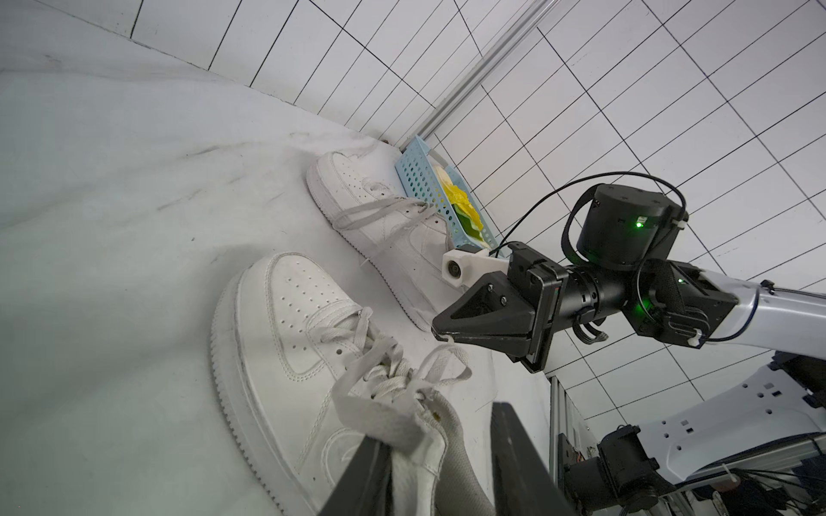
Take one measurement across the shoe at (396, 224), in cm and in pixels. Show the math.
True span: about 10.2 cm
Opposite edges: (362, 254), (424, 202)
Apparent span = sqrt((424 - 362)^2 + (254 - 202)^2) = 81 px
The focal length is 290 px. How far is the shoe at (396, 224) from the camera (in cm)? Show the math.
Distance = focal length * true span / apparent span = 290 * 10.2 / 81 = 36.5 cm
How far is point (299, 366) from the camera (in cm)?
18.8
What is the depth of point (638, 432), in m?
0.44
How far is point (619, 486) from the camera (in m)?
0.43
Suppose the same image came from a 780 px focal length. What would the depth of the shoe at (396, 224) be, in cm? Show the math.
Distance = focal length * true span / apparent span = 780 * 10.2 / 81 = 98.2 cm
